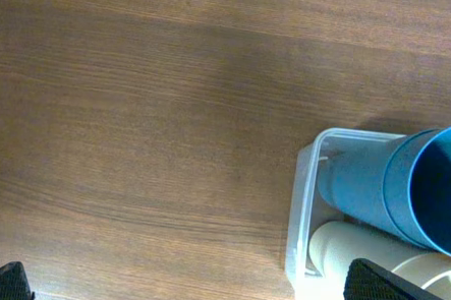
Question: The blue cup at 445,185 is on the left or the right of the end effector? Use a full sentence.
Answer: Relative to the gripper, the blue cup at 445,185 is on the right.

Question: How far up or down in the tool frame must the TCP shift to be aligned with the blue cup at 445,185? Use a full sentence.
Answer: In the tool frame, the vertical correction needed to align with the blue cup at 445,185 is 2.4 in down.

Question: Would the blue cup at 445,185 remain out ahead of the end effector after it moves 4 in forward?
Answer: yep

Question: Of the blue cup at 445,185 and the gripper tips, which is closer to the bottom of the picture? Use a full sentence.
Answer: The gripper tips are closer to the bottom edge than the blue cup at 445,185.

